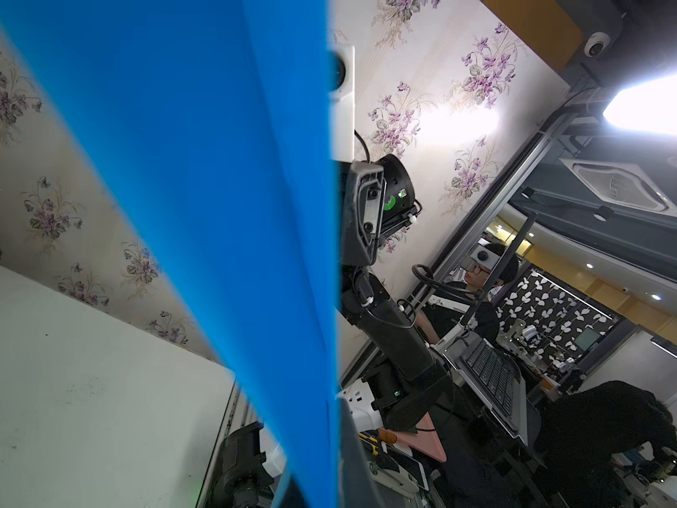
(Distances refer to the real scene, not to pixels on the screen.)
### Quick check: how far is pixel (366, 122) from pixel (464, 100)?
~21.2 centimetres

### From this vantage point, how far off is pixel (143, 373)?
~58.8 centimetres

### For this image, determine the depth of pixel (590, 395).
~157.2 centimetres

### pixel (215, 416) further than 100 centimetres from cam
no

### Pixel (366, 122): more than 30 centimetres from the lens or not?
yes

